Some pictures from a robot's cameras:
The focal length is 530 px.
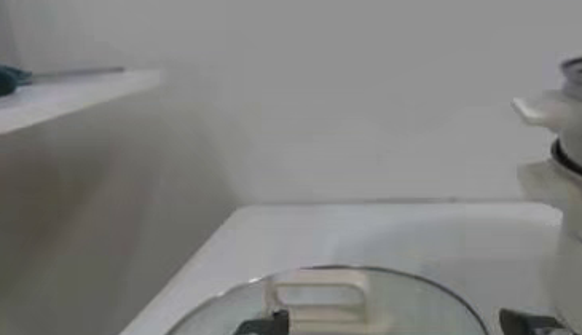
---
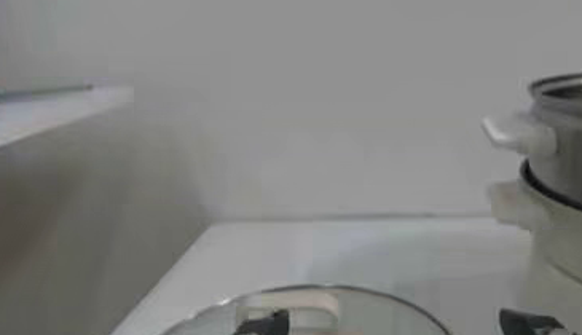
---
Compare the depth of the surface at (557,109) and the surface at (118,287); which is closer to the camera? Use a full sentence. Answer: Between the surface at (557,109) and the surface at (118,287), the one closer to the camera is the surface at (557,109).
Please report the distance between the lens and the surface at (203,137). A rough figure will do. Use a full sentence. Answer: In camera coordinates, the surface at (203,137) has a depth of 31 inches.
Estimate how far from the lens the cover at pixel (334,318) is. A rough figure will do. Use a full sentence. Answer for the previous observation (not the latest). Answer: Seen from the camera, the cover at pixel (334,318) lies at a depth of 16 inches.
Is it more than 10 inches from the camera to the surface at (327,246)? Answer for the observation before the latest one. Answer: yes
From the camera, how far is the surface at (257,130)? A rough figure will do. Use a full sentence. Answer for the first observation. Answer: The depth of the surface at (257,130) is 31 inches.
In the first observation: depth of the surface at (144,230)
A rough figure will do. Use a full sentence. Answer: The surface at (144,230) sits 34 inches from the camera.
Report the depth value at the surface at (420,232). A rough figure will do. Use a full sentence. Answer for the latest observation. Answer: The scene depth at the surface at (420,232) is 27 inches.
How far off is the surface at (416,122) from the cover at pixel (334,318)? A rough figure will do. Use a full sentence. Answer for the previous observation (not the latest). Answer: In the real scene, the cover at pixel (334,318) and the surface at (416,122) are separated by 15 inches, point to point.
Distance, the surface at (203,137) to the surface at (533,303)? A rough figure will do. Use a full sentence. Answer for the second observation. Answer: The Euclidean distance from the surface at (203,137) to the surface at (533,303) measures 20 inches.
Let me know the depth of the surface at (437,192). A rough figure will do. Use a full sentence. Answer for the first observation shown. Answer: The surface at (437,192) sits 29 inches from the camera.
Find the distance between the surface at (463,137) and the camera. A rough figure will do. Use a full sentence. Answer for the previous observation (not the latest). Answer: The estimated depth of the surface at (463,137) from the camera is 28 inches.
